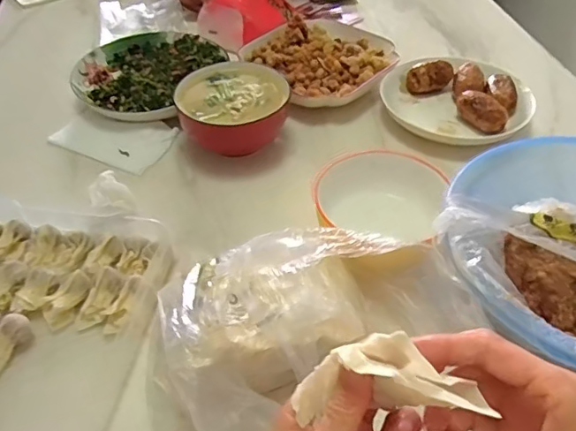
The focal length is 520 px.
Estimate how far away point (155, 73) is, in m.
0.677
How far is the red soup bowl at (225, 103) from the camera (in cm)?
59.8
